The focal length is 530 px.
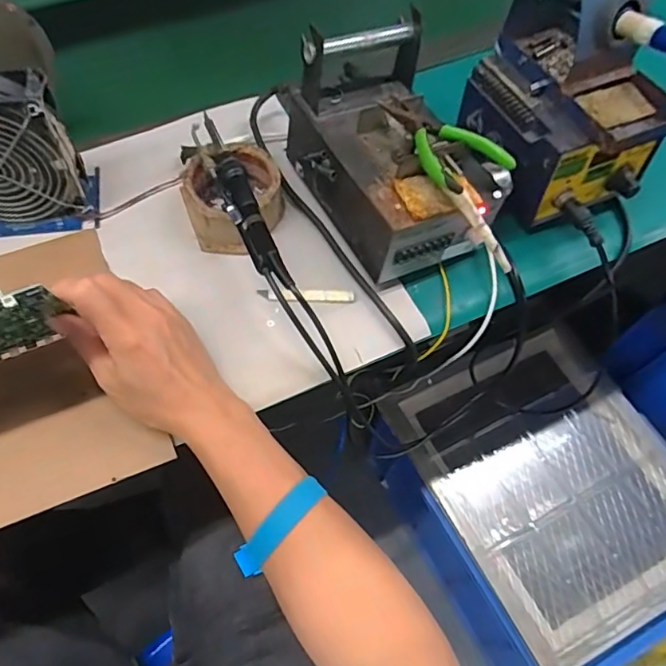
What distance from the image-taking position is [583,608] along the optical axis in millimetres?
822

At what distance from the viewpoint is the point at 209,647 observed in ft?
1.54

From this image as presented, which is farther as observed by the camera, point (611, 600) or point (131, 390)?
point (611, 600)

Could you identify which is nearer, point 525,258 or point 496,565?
point 525,258

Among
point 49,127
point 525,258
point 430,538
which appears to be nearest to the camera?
point 49,127

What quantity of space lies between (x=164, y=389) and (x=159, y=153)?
283 mm

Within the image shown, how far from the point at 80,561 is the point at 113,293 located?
380mm

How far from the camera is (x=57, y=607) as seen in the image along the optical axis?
0.55 meters

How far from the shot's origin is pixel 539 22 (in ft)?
1.69

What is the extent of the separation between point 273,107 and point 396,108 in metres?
0.18

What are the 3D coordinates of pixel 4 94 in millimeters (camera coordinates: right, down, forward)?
(-241, -172, 393)

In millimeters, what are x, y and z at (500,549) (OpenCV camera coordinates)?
(266, 350, 835)

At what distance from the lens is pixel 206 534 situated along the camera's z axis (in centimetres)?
54.6

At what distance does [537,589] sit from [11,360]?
0.82m

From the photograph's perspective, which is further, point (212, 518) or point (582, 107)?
point (212, 518)

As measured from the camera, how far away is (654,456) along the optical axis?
91.7 centimetres

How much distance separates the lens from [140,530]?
583mm

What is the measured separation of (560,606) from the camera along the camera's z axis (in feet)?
2.67

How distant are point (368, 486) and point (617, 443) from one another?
0.47 metres

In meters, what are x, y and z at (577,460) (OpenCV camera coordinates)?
(0.418, 0.224, 0.923)

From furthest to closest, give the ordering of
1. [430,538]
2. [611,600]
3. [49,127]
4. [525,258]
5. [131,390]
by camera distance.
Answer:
[430,538], [611,600], [525,258], [49,127], [131,390]

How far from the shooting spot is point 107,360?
14.47 inches

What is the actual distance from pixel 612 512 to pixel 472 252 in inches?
24.06
